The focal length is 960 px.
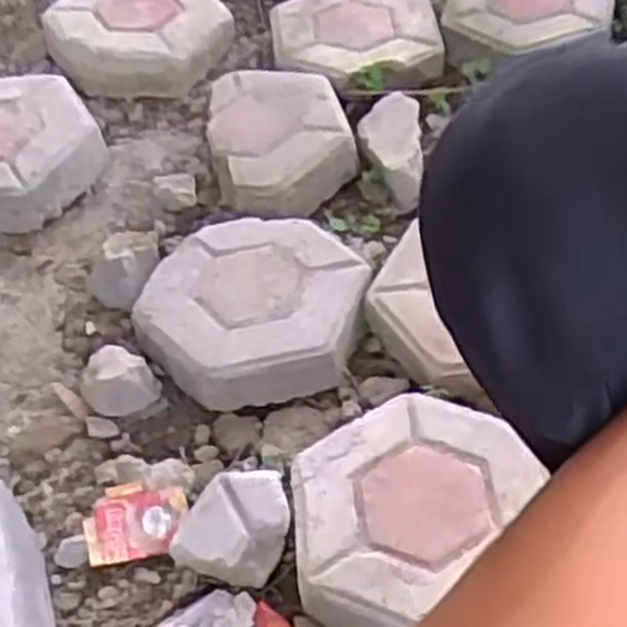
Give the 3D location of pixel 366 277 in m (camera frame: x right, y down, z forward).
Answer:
(0.050, -0.033, 0.889)

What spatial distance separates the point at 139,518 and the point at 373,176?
432 mm

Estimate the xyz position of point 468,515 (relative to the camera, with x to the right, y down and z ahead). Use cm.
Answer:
(11.5, 15.0, 69.6)

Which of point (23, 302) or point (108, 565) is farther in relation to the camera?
point (23, 302)

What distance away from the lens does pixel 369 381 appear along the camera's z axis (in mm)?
856

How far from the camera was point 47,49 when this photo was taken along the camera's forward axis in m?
1.192

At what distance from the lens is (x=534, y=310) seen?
31.8cm

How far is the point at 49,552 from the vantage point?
2.580 ft

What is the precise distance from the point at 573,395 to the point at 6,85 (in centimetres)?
89.8

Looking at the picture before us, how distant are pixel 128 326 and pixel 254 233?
0.490 feet

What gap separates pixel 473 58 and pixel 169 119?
1.183ft

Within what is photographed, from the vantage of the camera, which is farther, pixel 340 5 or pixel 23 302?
pixel 340 5

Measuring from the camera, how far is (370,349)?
0.883 meters

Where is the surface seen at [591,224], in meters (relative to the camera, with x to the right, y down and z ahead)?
(0.093, -0.030, 0.319)

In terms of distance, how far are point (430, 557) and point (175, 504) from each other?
0.222 m

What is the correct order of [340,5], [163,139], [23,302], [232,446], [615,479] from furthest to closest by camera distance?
[340,5], [163,139], [23,302], [232,446], [615,479]

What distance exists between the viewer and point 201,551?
703 mm

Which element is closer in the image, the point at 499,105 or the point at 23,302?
the point at 499,105

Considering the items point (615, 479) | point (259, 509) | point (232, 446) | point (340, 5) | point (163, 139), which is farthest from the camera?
point (340, 5)

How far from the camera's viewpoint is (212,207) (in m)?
1.025

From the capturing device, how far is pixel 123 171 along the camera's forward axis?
1.061 metres

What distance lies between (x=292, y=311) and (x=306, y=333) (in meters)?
0.027

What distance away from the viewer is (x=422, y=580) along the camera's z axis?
2.174 feet
